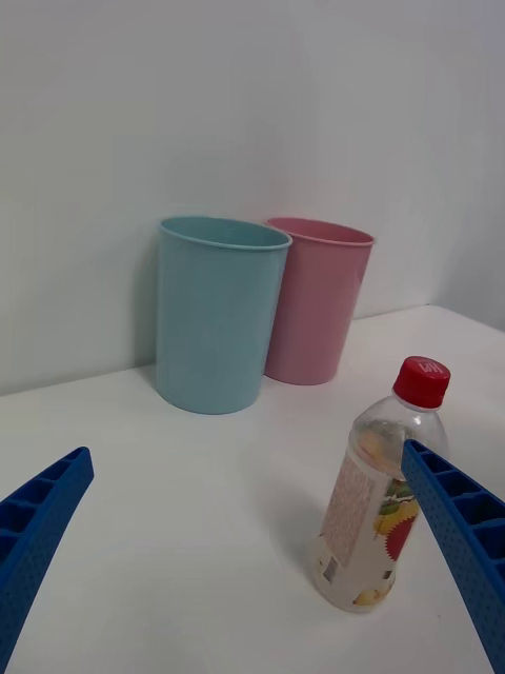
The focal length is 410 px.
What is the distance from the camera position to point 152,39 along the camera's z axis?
45.1 centimetres

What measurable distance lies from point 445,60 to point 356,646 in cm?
87.9

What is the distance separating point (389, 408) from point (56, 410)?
40.3 cm

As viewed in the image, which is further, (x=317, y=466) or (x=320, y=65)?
(x=320, y=65)

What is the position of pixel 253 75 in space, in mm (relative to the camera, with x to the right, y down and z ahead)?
(3, -343, 534)

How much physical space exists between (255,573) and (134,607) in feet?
0.324

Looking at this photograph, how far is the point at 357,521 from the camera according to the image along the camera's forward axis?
29.4 cm

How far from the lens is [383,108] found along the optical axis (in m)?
0.693

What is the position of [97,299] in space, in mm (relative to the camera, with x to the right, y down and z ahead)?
(-201, -52, 541)

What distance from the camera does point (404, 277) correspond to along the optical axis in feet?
3.141

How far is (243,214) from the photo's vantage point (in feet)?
2.025

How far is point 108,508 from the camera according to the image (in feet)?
1.272

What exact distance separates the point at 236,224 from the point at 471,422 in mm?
447

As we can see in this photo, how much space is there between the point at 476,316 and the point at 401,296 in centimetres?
47.7

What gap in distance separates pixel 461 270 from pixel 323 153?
2.127 ft

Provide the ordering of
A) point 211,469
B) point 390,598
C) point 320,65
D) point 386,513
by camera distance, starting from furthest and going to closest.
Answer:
1. point 320,65
2. point 211,469
3. point 390,598
4. point 386,513

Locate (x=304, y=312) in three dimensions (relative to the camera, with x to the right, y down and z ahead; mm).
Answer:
(76, -38, 584)

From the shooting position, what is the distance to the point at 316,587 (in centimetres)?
34.0

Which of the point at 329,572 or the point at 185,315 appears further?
the point at 185,315

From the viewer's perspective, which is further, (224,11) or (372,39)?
(372,39)

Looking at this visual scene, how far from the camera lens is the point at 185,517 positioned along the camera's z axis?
389mm

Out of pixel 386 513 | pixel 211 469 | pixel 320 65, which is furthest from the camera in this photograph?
pixel 320 65

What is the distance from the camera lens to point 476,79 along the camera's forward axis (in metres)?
0.801
